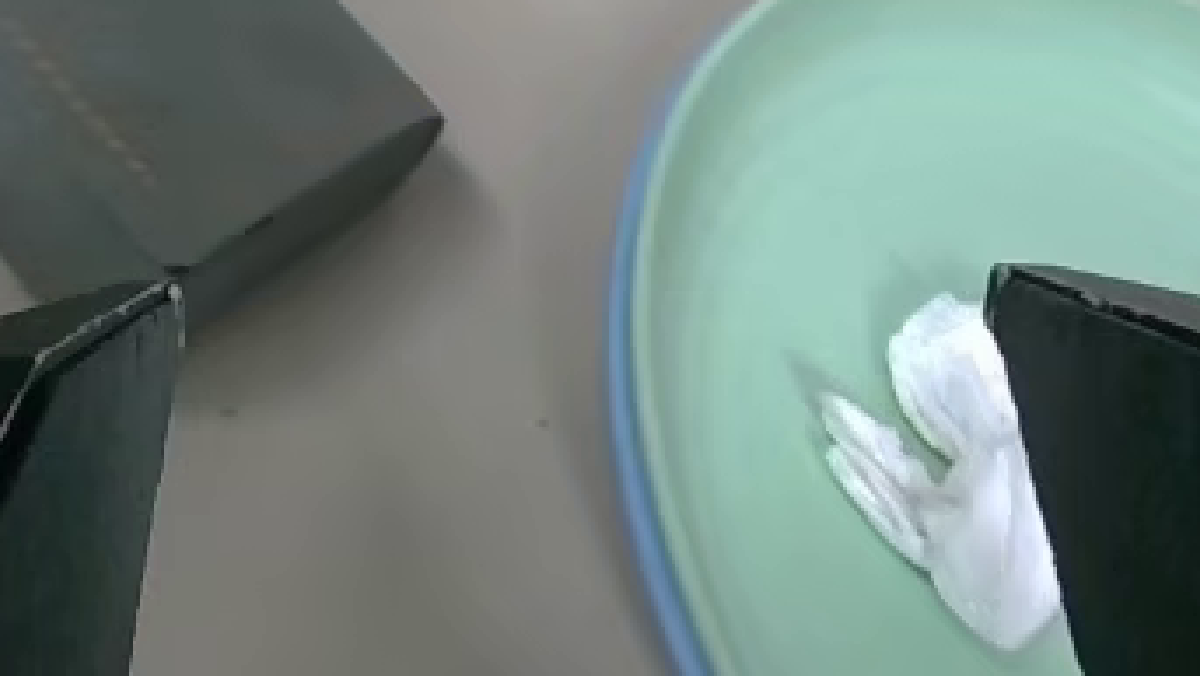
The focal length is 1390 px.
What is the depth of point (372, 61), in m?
0.186
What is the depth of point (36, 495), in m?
0.073
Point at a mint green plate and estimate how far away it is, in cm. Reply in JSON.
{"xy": [1142, 250], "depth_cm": 25.8}
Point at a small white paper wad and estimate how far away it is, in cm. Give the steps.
Location: (956, 464)
Opposite edges: (892, 334), (978, 634)
Apparent span = √((978 − 892)² + (634 − 334)²) = 312 px
Physical span ≈ 4.7 cm
Distance from the camera = focal length × physical span / apparent span = 1390 × 4.7 / 312 = 20.9 cm
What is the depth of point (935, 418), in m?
0.217
